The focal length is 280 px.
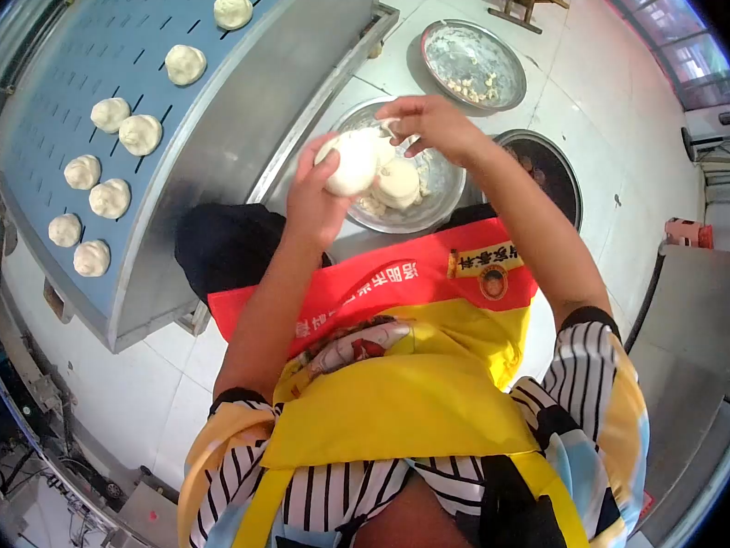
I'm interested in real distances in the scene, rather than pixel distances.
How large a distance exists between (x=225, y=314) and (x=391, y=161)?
609mm

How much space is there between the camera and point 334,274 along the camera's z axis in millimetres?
506

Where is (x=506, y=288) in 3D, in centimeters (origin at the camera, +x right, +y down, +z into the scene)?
(23.8, 2.4, 43.1)

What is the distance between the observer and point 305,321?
45.1 centimetres

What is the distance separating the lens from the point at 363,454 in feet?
0.568

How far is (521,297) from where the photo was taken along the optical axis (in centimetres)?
41.5

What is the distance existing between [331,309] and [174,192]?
0.323m

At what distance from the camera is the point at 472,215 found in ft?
1.981

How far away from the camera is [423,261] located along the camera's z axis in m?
0.500

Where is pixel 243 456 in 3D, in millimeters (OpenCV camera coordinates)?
(-100, 155, 186)

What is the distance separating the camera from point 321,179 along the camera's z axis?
279 mm

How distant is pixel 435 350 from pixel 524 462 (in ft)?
0.778

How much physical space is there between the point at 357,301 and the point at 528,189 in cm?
30.9

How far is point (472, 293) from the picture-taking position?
467mm

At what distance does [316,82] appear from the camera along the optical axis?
2.008 feet

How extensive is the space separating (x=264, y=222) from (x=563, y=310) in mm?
464

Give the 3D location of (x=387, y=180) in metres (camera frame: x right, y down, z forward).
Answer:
(0.064, -0.257, 0.750)
